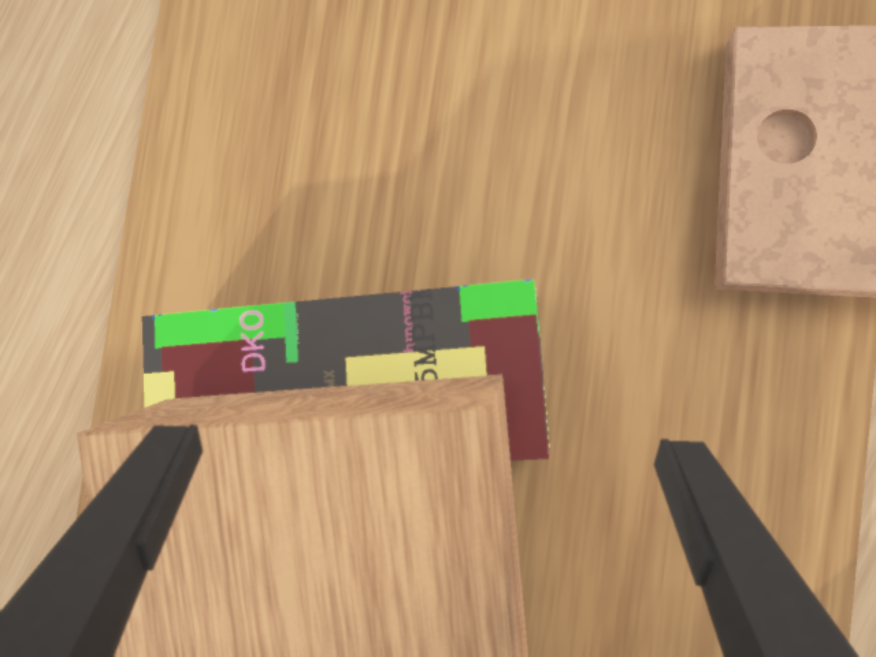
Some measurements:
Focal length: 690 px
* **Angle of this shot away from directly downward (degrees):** 11
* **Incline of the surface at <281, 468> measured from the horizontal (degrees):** 11
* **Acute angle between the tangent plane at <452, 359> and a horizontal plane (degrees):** 0
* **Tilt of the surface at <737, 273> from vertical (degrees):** 90
